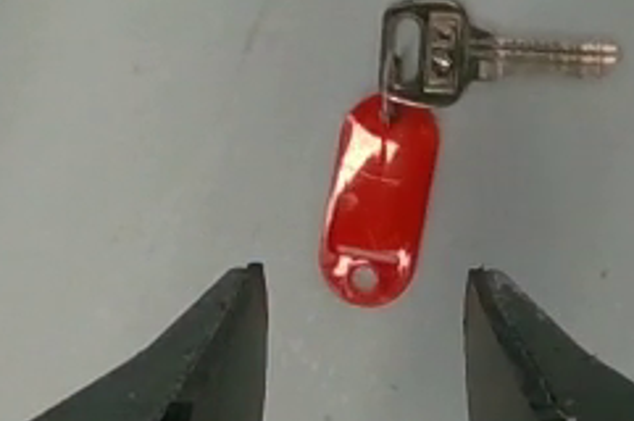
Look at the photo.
Question: Determine the physical width of the red-tagged key. No need to be exact. Reply in plain English.
Answer: Measured across, the red-tagged key comes to 2 cm.

Question: how long is the red-tagged key
No need to be exact. Reply in plain English.
Answer: At its longest, the red-tagged key measures roughly 5 cm.

Question: I'd like the distance from the camera to the red-tagged key. No need to be exact. Reply in plain English.
Answer: Measured from the camera, the red-tagged key is 23 cm away.

